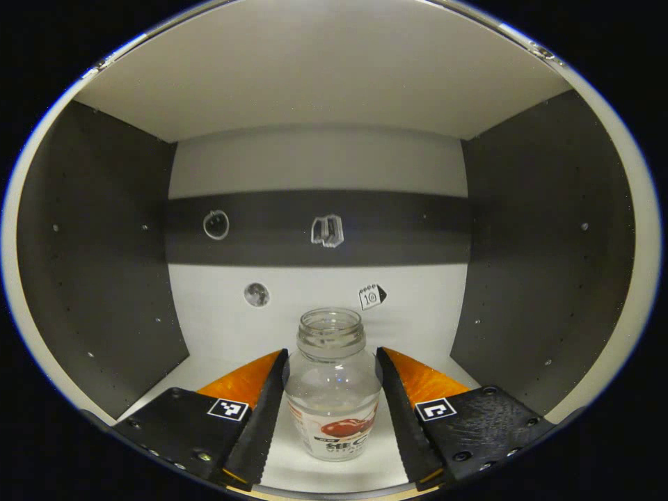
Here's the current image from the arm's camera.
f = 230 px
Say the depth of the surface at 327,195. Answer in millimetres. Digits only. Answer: 261
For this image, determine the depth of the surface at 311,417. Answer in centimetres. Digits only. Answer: 10.1
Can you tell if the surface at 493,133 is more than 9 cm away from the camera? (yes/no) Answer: yes
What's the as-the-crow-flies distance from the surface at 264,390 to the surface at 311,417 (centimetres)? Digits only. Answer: 4.4
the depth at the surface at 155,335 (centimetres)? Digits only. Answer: 21.9
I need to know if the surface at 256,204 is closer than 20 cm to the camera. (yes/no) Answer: no
